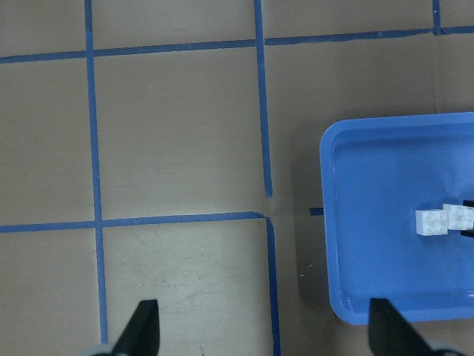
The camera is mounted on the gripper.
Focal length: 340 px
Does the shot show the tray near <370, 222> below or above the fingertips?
above

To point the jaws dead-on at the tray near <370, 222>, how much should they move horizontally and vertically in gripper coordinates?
167mm to the right; 38mm down

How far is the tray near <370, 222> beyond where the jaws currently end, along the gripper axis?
312mm

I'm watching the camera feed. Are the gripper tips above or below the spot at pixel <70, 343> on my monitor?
above

